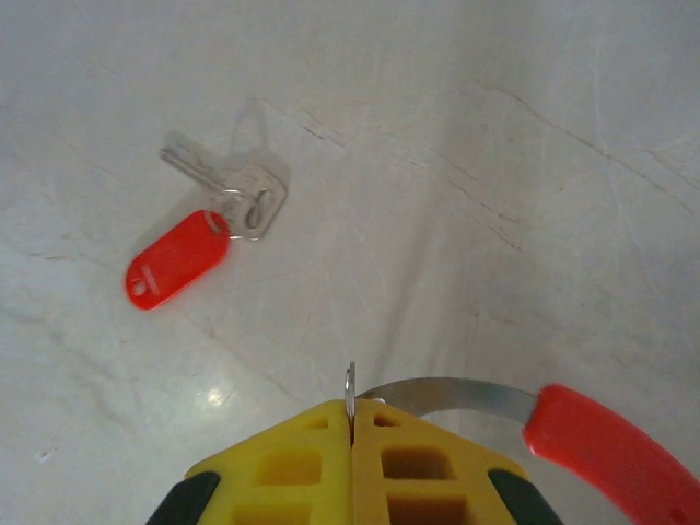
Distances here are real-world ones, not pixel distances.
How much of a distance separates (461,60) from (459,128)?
22mm

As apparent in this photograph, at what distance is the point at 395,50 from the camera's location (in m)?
0.141

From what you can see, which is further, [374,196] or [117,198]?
[117,198]

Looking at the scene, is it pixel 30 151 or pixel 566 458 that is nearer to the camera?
pixel 566 458

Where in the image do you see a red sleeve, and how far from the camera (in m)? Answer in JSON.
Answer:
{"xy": [606, 454], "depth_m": 0.117}

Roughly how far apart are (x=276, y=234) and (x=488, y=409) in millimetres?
89

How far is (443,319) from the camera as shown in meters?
0.136

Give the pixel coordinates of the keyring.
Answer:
(181, 259)

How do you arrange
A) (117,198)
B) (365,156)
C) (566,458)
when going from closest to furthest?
(566,458), (365,156), (117,198)

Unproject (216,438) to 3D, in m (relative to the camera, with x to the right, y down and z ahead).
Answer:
(-0.047, 0.063, 0.154)

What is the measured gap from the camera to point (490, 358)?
0.433 ft

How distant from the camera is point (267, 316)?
0.494ft

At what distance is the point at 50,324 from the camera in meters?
0.174

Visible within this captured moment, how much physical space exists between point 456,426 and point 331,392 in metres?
0.041

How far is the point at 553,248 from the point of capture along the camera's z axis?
128 mm

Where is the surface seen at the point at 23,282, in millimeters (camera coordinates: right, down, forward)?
(-134, 8, 177)

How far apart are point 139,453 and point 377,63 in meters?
0.166

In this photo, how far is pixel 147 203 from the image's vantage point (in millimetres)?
164

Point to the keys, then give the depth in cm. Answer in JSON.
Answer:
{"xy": [201, 234], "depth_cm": 15.3}

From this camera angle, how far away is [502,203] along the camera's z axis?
0.132m
